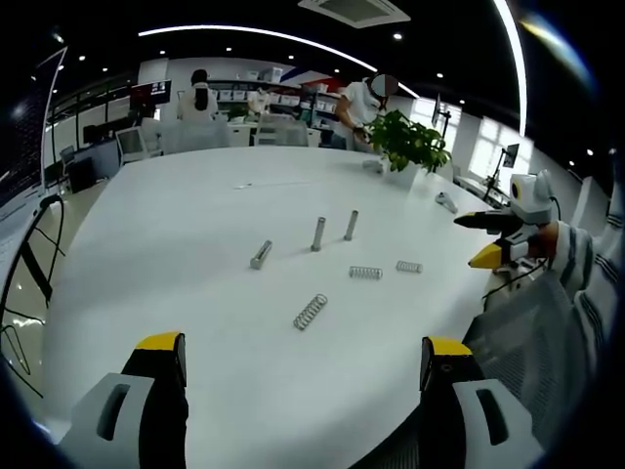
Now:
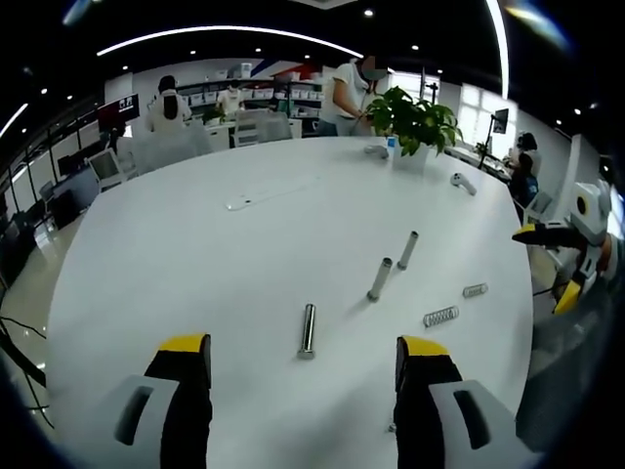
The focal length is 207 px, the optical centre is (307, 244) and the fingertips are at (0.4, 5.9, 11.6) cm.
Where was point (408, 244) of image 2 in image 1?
[351, 220]
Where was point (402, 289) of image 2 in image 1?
[341, 251]
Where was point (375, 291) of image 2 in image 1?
[316, 243]
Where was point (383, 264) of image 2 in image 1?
[319, 221]
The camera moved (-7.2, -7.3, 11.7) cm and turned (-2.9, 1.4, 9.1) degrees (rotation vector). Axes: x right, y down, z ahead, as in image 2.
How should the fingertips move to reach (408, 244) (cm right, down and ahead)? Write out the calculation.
In image 1: (351, 220)
Lens distortion: too large to triangulate
Estimated depth ≈ 25.0 cm
Right of the camera ≈ 13.4 cm
Down from the camera ≈ 0.1 cm
Offset = (right, down, depth) - fingertips = (13.4, 0.1, 25.0) - (0.4, 5.9, 11.6) = (13.0, -5.8, 13.4) cm
Between the fingers? no
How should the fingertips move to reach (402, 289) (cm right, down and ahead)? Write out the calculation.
In image 1: (341, 251)
Lens distortion: too large to triangulate
Estimated depth ≈ 24.2 cm
Right of the camera ≈ 12.3 cm
Down from the camera ≈ 5.9 cm
Offset = (right, down, depth) - fingertips = (12.3, 5.9, 24.2) - (0.4, 5.9, 11.6) = (11.9, 0.0, 12.6) cm
Between the fingers? no
